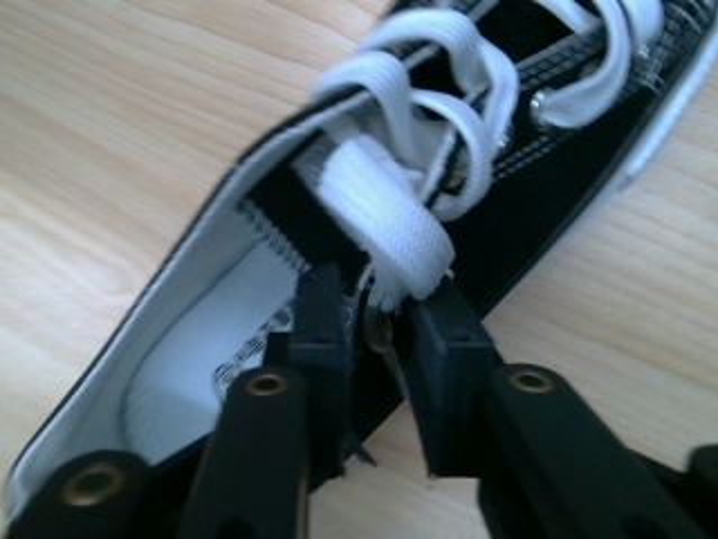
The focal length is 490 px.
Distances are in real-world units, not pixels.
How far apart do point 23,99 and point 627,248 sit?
0.22 metres

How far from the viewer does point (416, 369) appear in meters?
0.09

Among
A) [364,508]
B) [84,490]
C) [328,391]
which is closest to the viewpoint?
[84,490]

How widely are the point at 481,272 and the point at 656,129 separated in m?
0.07

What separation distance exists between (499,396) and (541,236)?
92mm

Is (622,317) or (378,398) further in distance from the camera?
(622,317)

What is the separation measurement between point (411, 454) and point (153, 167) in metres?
0.13

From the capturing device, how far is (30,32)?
0.18 m

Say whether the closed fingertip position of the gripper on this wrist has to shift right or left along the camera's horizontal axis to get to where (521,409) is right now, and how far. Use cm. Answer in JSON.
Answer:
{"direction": "right", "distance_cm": 1.9}

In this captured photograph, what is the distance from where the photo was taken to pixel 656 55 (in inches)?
5.47

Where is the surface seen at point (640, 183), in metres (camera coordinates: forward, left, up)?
(0.168, -0.094, 0.029)

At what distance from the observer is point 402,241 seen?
0.288 feet

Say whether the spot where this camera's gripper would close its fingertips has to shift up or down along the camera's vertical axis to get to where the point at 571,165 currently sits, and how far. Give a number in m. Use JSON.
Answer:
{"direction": "up", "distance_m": 0.037}

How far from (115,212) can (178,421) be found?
7.8cm

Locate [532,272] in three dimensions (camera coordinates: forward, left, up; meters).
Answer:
(0.166, -0.058, -0.001)

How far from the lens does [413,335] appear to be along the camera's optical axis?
0.09 metres

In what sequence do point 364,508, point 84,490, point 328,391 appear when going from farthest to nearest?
1. point 364,508
2. point 328,391
3. point 84,490

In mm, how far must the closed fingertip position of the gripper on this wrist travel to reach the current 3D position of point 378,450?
72

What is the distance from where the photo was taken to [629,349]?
0.533ft

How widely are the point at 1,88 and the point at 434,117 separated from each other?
17.5cm

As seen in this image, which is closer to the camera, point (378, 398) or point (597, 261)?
point (378, 398)

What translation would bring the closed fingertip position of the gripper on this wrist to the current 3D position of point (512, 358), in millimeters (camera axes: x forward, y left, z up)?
(50, -48, -23)

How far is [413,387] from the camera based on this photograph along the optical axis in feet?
0.29

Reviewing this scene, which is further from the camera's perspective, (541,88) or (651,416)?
(651,416)

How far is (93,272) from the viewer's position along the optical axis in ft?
0.55

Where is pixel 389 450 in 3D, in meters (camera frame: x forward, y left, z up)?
(0.161, -0.010, -0.059)

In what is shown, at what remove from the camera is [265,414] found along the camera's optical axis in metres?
0.06
